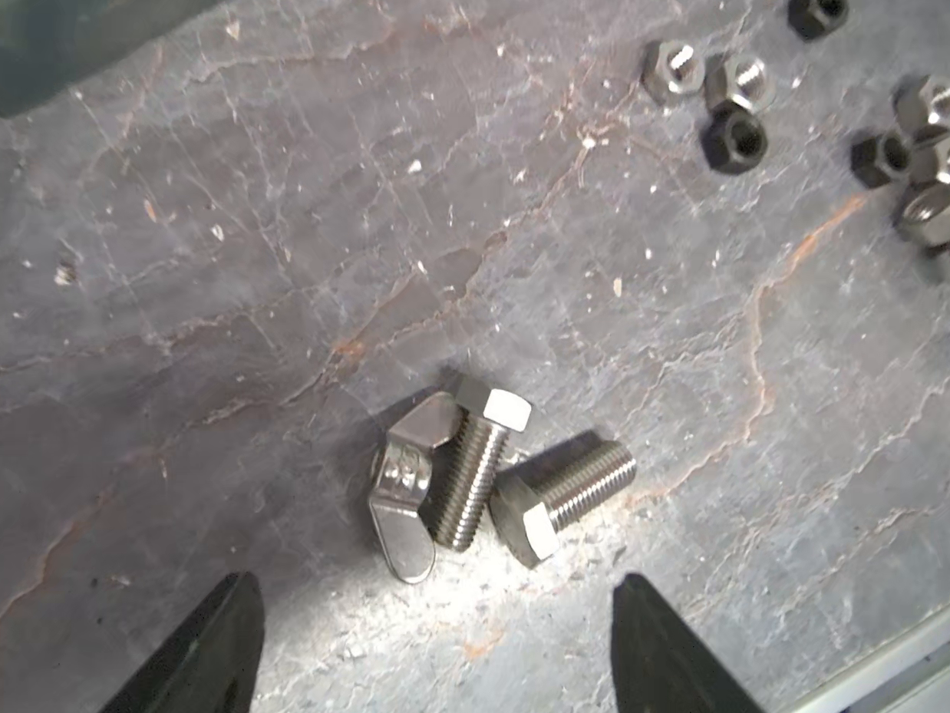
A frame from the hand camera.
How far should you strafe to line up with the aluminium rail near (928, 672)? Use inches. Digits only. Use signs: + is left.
-8.1
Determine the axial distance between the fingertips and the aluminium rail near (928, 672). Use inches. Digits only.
2.4
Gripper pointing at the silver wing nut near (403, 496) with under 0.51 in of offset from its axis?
no
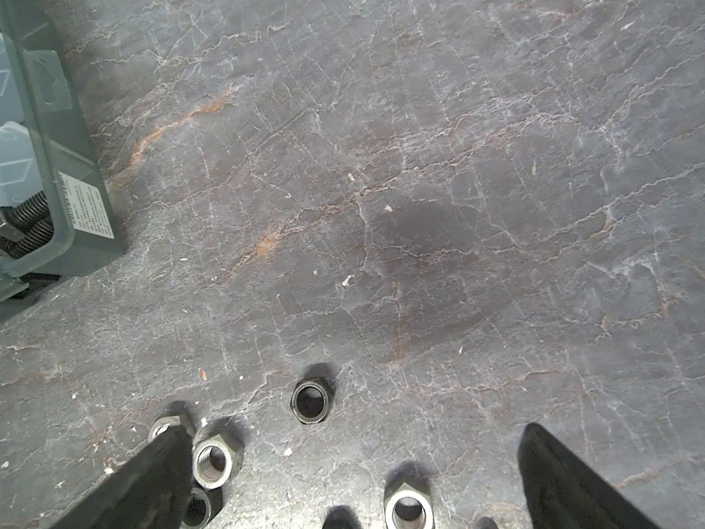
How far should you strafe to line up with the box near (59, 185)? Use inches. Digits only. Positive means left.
+6.2
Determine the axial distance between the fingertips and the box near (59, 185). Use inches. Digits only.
4.8
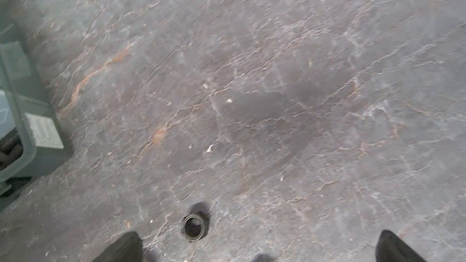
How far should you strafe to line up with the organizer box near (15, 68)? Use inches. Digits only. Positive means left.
+9.1
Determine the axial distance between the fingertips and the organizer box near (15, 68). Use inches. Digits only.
6.5
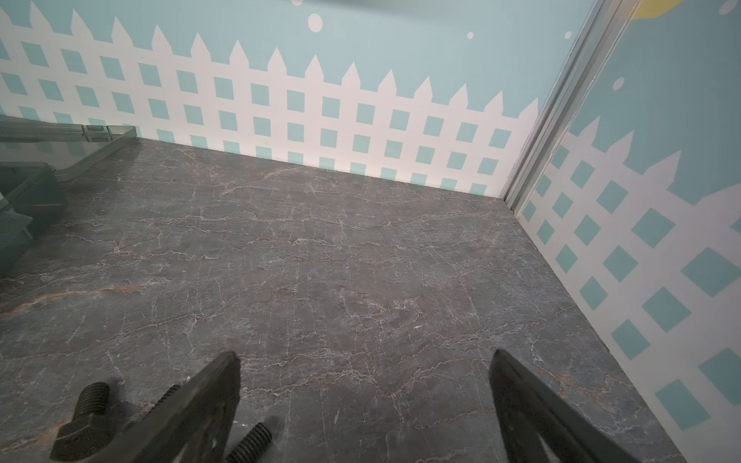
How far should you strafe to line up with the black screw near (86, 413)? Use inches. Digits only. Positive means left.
+6.3
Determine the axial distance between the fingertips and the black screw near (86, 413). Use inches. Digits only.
1.1
